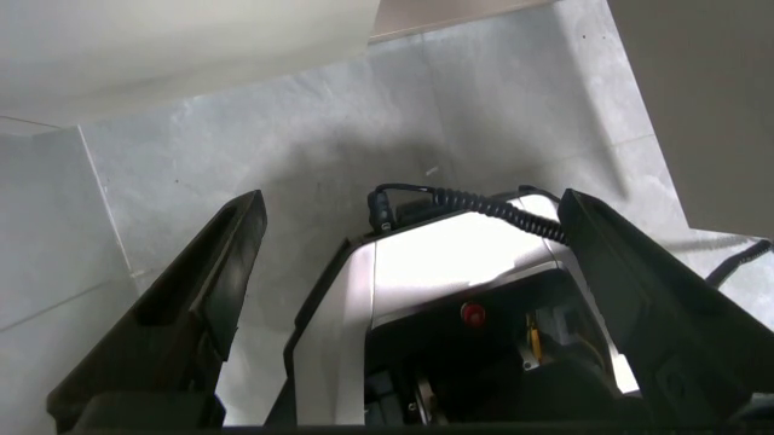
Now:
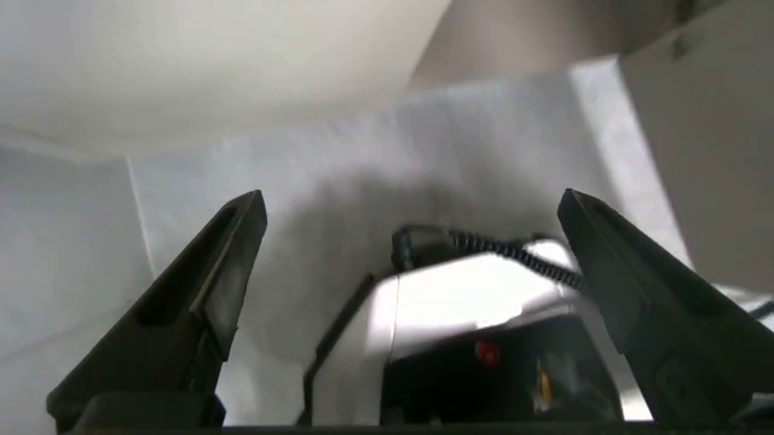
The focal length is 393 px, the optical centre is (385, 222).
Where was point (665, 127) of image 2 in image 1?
[659, 64]
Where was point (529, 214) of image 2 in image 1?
[515, 165]
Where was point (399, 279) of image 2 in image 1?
[376, 244]
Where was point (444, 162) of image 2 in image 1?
[424, 115]
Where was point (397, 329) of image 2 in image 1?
[377, 295]
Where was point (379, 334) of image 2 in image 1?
[358, 302]
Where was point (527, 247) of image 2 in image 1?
[513, 201]
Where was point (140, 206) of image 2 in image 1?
[100, 179]
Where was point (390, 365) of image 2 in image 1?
[371, 332]
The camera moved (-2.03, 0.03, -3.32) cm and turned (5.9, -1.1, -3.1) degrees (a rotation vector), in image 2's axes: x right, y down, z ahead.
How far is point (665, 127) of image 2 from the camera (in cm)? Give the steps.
In image 1: (659, 64)
Lens distortion: small
Corrected for the turn = (659, 64) rotated by (-5.9, 1.1, 3.1) degrees = (668, 122)
Disparity in y = 122 - 127 = -5 px, too small to triangulate
Estimated depth ~ 58.4 cm
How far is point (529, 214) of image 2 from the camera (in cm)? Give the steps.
In image 1: (515, 165)
Lens distortion: small
Corrected for the turn = (515, 165) rotated by (-5.9, 1.1, 3.1) degrees = (524, 213)
Disparity in x = 524 - 529 = -5 px, too small to triangulate
Estimated depth ~ 72.9 cm
